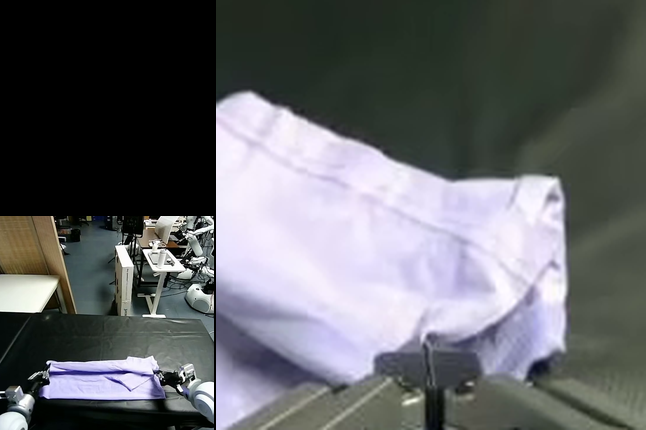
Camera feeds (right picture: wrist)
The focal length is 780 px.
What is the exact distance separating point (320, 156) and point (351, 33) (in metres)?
0.107

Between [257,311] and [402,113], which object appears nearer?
[257,311]

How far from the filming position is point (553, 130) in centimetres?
34.2

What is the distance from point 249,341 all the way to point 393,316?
5.0cm

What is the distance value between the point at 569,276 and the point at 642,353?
0.126 feet

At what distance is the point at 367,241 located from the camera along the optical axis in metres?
0.278

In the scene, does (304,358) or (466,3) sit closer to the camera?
(304,358)

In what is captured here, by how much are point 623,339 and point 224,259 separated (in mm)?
141

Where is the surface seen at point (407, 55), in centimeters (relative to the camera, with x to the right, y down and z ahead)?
(-1.2, -7.8, 37.3)

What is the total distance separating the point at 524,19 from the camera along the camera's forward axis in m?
0.390

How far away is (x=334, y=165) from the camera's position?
11.72 inches

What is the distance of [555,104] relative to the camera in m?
0.352

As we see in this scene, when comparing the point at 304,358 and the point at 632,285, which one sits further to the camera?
the point at 632,285

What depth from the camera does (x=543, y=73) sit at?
36.5cm

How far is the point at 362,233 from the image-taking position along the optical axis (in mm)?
280

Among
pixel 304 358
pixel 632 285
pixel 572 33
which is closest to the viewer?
pixel 304 358

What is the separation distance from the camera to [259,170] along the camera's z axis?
11.51 inches

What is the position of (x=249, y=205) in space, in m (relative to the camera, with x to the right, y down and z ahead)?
(-0.065, -0.003, 0.275)

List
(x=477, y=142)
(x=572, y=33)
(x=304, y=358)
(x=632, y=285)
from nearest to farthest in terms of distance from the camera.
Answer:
(x=304, y=358)
(x=632, y=285)
(x=477, y=142)
(x=572, y=33)

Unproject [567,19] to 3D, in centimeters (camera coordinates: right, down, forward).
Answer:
(6.8, -9.8, 39.0)

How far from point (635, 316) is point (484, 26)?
171 mm

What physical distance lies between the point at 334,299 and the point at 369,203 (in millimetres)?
41

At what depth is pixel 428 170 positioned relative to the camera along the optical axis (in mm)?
326
